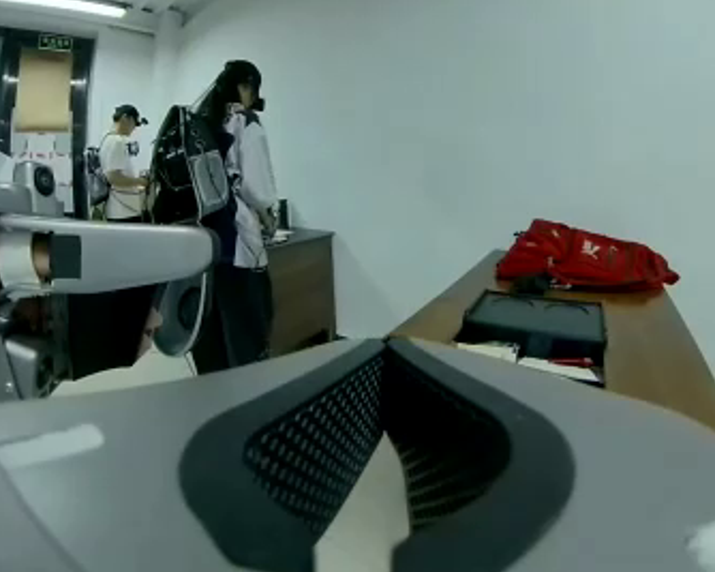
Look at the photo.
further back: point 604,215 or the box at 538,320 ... point 604,215
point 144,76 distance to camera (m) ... 2.8
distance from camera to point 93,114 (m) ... 2.6
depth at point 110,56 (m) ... 2.5
